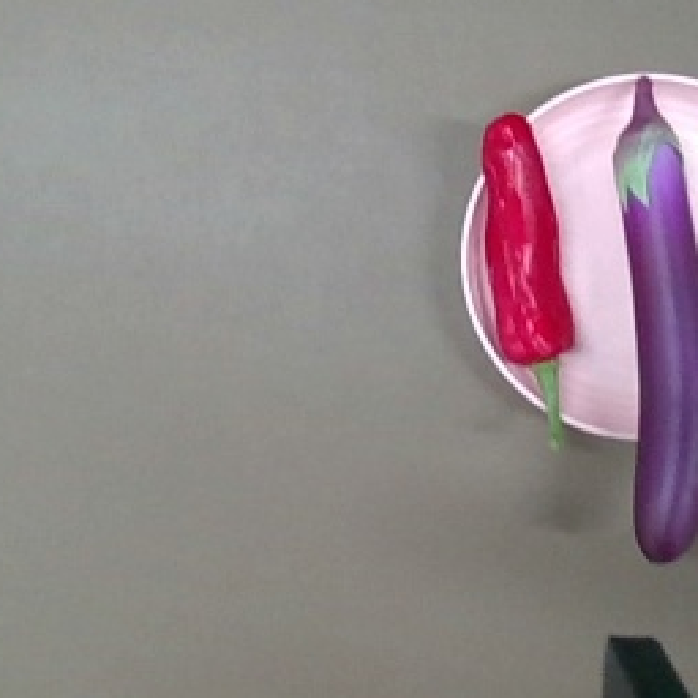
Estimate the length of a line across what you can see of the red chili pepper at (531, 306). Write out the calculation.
Real size ~ 17.8 cm
Edges: (502, 115), (552, 442)
Apparent size = sqrt((552 - 502)**2 + (442 - 115)**2) = 331 px
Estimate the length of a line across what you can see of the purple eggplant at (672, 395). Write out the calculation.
Real size ~ 23.6 cm
Edges: (657, 104), (681, 556)
Apparent size = sqrt((681 - 657)**2 + (556 - 104)**2) = 453 px
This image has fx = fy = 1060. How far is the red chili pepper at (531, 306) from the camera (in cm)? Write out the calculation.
Distance = focal length * real size / apparent size = 1060 * 17.8 / 331 = 57.0 cm
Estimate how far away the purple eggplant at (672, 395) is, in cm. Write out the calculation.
Distance = focal length * real size / apparent size = 1060 * 23.6 / 453 = 55.2 cm
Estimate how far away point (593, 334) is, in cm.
59.1
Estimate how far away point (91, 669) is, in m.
0.640
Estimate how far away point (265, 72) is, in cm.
62.4
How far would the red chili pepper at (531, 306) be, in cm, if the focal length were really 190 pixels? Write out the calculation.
Distance = focal length * real size / apparent size = 190 * 17.8 / 331 = 10.2 cm
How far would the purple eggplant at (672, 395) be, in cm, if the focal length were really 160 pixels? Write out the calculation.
Distance = focal length * real size / apparent size = 160 * 23.6 / 453 = 8.3 cm
